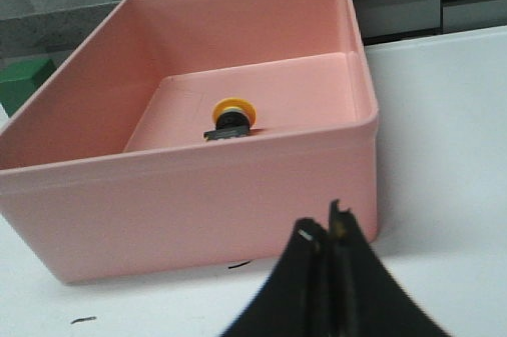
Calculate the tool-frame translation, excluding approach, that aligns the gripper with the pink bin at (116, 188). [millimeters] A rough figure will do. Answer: 119 millimeters left / 66 millimeters down.
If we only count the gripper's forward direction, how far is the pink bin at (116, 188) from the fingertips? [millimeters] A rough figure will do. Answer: About 154 millimeters.
